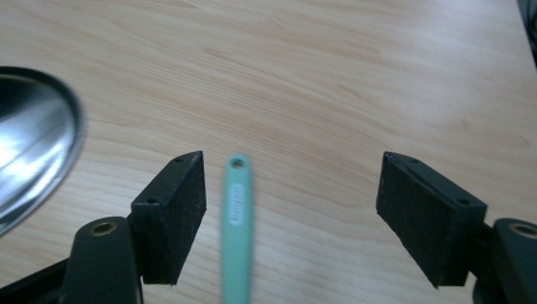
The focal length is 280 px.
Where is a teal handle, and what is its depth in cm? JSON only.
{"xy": [237, 202], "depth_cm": 15.5}
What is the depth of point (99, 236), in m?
0.061
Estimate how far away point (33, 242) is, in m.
0.144
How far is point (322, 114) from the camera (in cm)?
20.2
